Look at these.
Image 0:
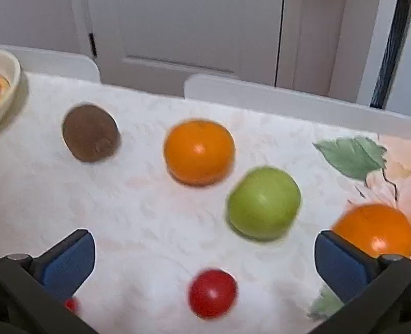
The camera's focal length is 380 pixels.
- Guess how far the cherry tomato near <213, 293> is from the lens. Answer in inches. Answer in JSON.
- {"estimate_in": 9.2}
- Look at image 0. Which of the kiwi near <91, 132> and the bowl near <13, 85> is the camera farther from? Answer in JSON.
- {"estimate": "bowl"}
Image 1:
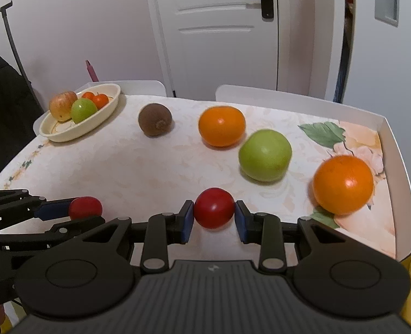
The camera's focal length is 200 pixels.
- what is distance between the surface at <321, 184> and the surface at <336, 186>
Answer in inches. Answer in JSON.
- {"estimate_in": 0.6}
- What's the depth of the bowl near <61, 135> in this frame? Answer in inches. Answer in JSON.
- {"estimate_in": 11.3}
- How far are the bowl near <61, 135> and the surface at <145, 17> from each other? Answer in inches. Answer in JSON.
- {"estimate_in": 46.9}
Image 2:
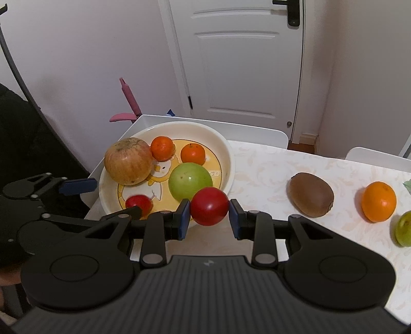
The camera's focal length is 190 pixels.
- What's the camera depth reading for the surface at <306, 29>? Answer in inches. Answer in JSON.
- {"estimate_in": 29.0}
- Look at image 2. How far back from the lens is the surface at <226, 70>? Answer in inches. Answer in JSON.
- {"estimate_in": 44.0}
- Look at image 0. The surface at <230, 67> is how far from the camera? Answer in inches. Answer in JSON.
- {"estimate_in": 55.1}
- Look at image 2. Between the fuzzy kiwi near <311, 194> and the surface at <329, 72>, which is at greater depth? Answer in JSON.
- {"estimate": "surface at <329, 72>"}
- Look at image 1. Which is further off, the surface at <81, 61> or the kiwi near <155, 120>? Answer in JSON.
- {"estimate": "surface at <81, 61>"}
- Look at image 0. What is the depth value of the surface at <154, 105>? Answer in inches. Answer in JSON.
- {"estimate_in": 15.8}
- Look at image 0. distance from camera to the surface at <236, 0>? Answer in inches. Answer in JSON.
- {"estimate_in": 46.9}
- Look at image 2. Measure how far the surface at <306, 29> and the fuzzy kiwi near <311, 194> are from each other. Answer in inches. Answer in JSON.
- {"estimate_in": 38.3}
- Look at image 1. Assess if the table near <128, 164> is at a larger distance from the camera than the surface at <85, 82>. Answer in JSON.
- {"estimate": false}
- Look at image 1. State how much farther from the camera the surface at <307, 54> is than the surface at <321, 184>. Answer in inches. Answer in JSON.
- {"estimate_in": 27.8}
